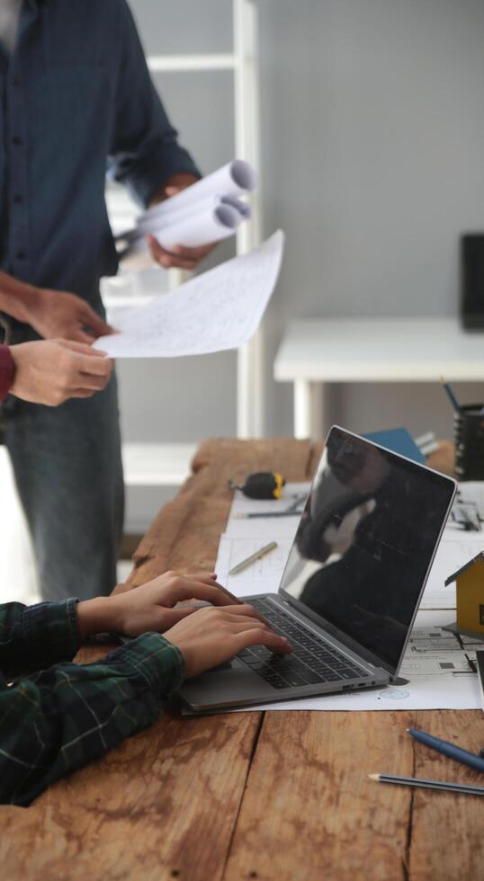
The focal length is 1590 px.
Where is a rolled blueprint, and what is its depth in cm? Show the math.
Position in the image: (186, 232)
Endpoints: (120, 257), (239, 212)
Apparent size = √((239 − 120)² + (257 − 212)²) = 127 px
True size ≈ 22.3 cm
Distance from the camera = focal length × true size ÷ apparent size = 1590 × 22.3 ÷ 127 = 279.2 cm
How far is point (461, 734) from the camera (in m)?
1.842
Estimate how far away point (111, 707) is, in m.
1.828
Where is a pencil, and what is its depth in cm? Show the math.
Position in the image: (268, 514)
Endpoints: (235, 516), (301, 512)
Apparent size = √((301 − 235)² + (516 − 512)²) = 66 px
True size ≈ 10.8 cm
Distance from the camera = focal length × true size ÷ apparent size = 1590 × 10.8 ÷ 66 = 260.2 cm
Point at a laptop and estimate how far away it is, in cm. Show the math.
Position in the image: (342, 580)
Endpoints: (266, 701), (415, 464)
Apparent size = √((415 − 266)² + (701 − 464)²) = 280 px
True size ≈ 35.4 cm
Distance from the camera = focal length × true size ÷ apparent size = 1590 × 35.4 ÷ 280 = 201.0 cm
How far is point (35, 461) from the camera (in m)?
2.936
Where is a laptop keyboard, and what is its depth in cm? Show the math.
Position in the image: (301, 657)
Endpoints: (245, 648), (363, 677)
Apparent size = √((363 − 245)² + (677 − 648)²) = 122 px
True size ≈ 15.2 cm
Distance from the camera = focal length × true size ÷ apparent size = 1590 × 15.2 ÷ 122 = 198.1 cm
